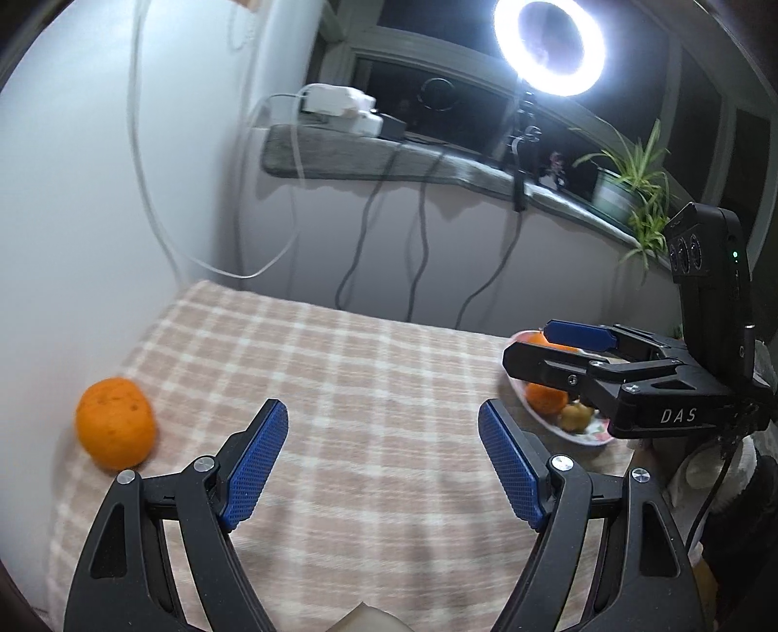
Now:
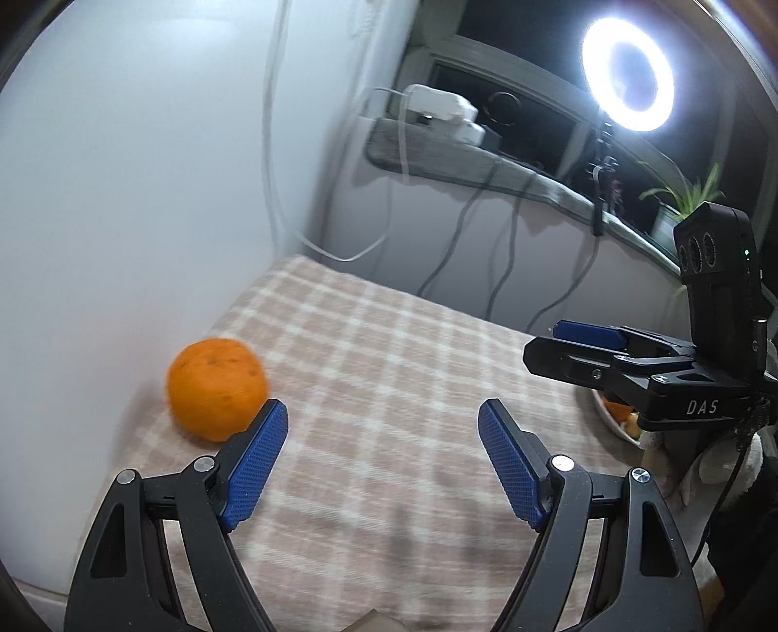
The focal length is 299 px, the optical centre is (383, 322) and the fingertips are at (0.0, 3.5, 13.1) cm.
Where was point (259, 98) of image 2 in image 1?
[123, 143]
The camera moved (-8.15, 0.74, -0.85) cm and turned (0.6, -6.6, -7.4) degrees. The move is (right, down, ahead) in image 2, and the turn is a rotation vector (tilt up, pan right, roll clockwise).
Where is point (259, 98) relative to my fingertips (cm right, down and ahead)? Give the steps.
In image 1: (123, 143)
Lens distortion: too large to triangulate
Depth by eye ≈ 18.0 cm
Right of the camera ≈ -10.3 cm
Down from the camera ≈ -18.6 cm
Offset = (right, down, depth) - fingertips = (-10.3, -18.6, 18.0) - (0.0, 3.5, 13.1) = (-10.3, -22.1, 4.9) cm
Between the fingers? no
